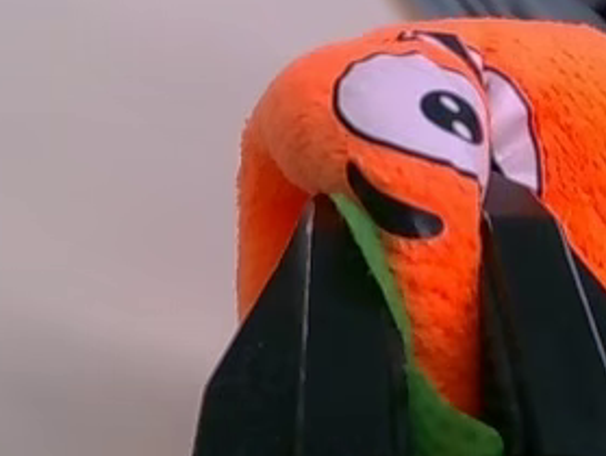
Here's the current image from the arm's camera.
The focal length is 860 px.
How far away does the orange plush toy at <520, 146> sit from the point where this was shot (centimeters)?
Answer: 10.0 centimeters
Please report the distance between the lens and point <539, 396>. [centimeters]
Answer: 6.2 centimeters
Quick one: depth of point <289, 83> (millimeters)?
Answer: 95 millimeters
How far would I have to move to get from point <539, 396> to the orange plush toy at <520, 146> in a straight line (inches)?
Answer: 1.7 inches
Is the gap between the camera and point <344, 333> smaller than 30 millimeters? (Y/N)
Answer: N
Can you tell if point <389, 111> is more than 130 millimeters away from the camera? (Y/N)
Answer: N
